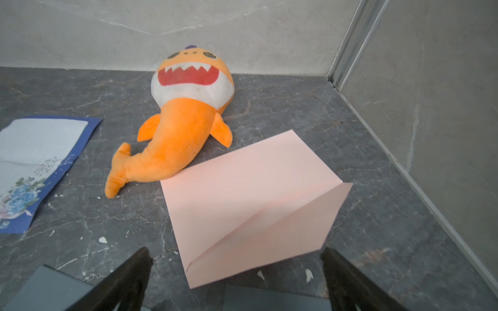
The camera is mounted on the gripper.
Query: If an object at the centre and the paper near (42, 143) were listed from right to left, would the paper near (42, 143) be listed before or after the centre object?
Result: after
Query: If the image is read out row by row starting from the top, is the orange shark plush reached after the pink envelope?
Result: no
